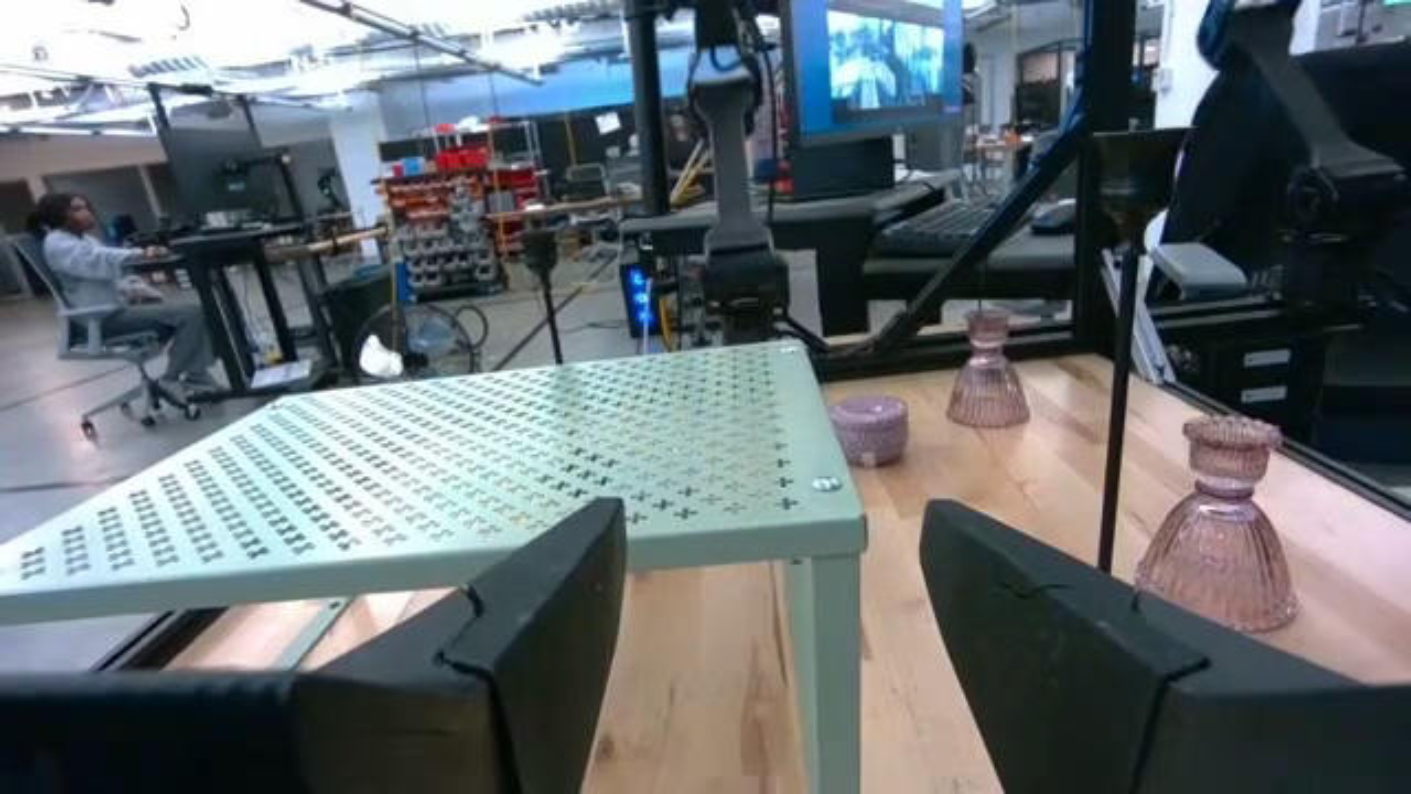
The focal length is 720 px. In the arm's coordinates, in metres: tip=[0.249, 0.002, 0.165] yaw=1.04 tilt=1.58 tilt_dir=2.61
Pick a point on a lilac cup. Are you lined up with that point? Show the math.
Lilac cup: pixel (867, 431)
Where the gripper would land if it went straight down: (794, 695)
Gap right in the image ~ 0.085 m
Gap up in the image ~ 0.389 m
Image right, in the arm's axes = (cos(yaw), sin(yaw)) = (cos(1.04), sin(1.04)) = (0.506, 0.862)
Image up, in the arm's axes = (-sin(yaw), cos(yaw)) = (-0.862, 0.506)
Move = gap right * image right + gap up * image up = 0.085 * (0.506, 0.862) + 0.389 * (-0.862, 0.506) = (-0.292, 0.270) m
New position = tip + move = (0.249, 0.002) + (-0.292, 0.270) = (-0.043, 0.272) m
Distance to move = sqrt((-0.292)**2 + 0.270**2) = 0.398 m
Lined up (within 0.02 m)? 0.398 >= 0.02, so no
